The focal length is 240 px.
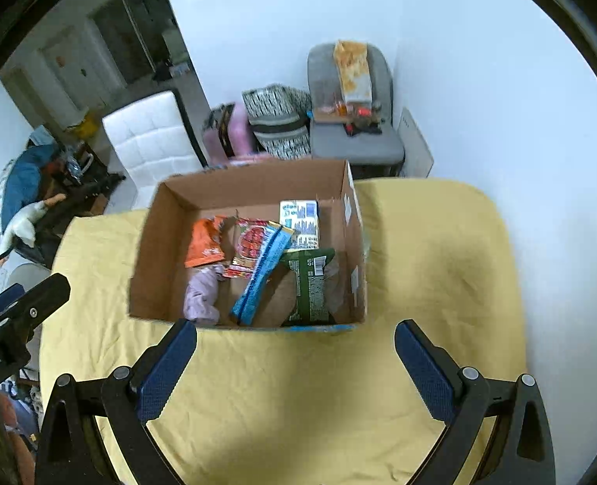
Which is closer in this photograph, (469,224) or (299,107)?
(469,224)

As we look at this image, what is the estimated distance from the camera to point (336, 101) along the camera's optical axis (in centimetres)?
100.9

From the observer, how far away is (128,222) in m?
0.483

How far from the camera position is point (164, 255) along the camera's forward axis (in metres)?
0.391

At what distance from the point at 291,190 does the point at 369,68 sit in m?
0.870

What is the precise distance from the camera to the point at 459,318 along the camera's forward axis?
1.027 feet

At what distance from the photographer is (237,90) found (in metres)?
1.058

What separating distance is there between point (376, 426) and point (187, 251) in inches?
17.77

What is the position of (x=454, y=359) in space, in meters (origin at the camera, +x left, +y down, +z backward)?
(-0.247, 0.181, -0.287)

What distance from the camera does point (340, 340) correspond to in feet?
1.115

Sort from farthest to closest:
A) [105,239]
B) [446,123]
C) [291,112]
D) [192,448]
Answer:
[291,112] > [446,123] > [105,239] > [192,448]

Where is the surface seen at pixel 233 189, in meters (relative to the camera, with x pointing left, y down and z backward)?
(0.118, -0.097, -0.422)

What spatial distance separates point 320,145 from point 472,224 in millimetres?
737

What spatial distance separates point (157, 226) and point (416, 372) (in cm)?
42.6

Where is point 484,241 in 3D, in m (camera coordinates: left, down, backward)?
(-0.351, -0.006, -0.355)

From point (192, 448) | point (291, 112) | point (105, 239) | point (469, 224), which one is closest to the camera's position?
point (192, 448)

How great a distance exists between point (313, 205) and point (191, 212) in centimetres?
25.9

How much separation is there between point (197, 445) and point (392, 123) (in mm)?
1384

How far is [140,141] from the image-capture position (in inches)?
29.58

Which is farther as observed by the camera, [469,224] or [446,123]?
[446,123]

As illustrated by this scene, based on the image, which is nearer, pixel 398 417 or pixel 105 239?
pixel 398 417

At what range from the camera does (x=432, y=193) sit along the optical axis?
0.424 metres

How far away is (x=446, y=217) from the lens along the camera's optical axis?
39.4cm
